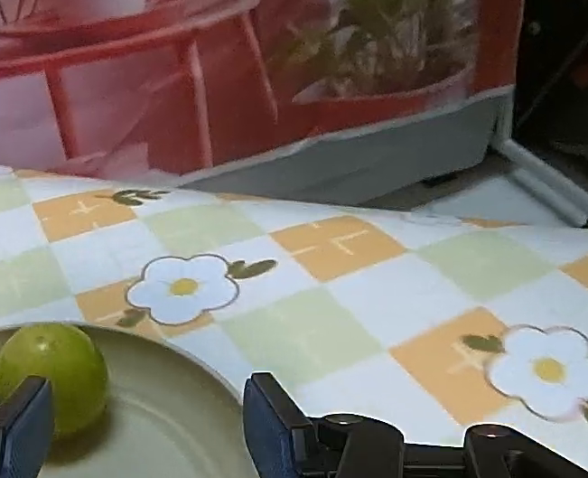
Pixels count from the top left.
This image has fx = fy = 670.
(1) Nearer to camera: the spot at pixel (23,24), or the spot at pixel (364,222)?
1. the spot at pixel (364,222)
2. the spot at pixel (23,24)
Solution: 1
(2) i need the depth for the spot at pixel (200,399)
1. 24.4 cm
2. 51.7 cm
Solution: 1
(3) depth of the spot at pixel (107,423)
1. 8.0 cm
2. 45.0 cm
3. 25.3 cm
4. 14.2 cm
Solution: 3
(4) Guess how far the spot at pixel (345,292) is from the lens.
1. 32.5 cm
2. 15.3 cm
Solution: 1
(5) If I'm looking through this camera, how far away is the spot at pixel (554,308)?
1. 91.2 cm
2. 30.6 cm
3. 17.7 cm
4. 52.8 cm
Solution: 2
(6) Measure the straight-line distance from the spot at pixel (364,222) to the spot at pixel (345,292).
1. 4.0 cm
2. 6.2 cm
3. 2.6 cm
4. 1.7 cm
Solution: 2
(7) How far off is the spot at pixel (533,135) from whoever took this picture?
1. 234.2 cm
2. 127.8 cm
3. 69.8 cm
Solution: 2
